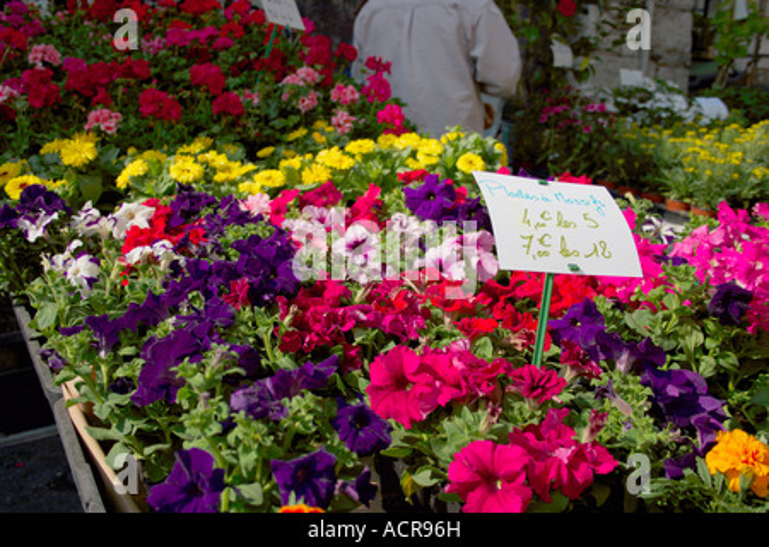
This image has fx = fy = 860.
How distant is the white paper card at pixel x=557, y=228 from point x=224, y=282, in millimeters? Estimated: 397 millimeters.
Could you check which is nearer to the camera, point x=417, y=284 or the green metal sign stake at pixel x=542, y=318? The green metal sign stake at pixel x=542, y=318 sits closer.
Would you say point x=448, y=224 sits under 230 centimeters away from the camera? yes
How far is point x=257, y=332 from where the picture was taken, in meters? Around 0.972 meters.
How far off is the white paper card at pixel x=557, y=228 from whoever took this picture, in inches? It's about 37.2 inches away.
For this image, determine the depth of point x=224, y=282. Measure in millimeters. Point x=224, y=282 sits about 1037 millimeters away.
